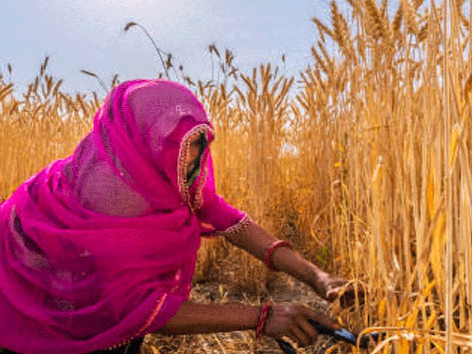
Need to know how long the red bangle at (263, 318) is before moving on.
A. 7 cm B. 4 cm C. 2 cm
A
